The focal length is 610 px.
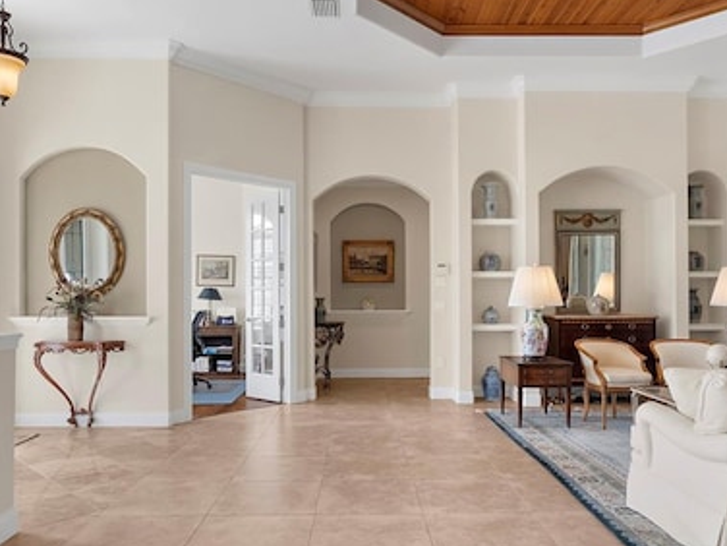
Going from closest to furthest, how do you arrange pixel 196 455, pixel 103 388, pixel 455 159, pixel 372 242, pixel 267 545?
pixel 267 545, pixel 196 455, pixel 103 388, pixel 455 159, pixel 372 242

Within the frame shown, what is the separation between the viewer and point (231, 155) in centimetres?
625

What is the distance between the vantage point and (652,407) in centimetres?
324

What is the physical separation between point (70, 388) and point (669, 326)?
6.14 m

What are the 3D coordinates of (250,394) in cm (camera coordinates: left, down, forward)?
(133, 142, 716)

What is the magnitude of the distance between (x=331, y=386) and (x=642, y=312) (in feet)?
13.0

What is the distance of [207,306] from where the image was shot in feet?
30.2

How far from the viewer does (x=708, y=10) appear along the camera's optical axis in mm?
5506

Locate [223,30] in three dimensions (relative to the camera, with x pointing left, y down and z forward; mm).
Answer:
(1229, -2124, 5433)

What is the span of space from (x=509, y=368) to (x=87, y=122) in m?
4.53

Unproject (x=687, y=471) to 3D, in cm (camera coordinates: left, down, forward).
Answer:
(-150, 92, 279)

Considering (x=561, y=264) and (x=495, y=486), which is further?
(x=561, y=264)

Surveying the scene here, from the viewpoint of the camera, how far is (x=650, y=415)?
317 centimetres

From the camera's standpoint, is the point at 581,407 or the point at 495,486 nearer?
the point at 495,486

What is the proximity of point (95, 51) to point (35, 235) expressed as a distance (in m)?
1.79

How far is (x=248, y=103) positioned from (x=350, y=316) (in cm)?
376

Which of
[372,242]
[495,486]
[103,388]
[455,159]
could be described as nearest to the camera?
[495,486]

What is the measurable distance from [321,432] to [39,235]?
3.22 m

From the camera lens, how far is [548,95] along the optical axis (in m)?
6.56

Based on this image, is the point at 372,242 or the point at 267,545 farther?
the point at 372,242

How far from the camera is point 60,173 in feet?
19.0

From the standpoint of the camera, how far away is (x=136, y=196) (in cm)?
579

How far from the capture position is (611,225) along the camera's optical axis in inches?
286
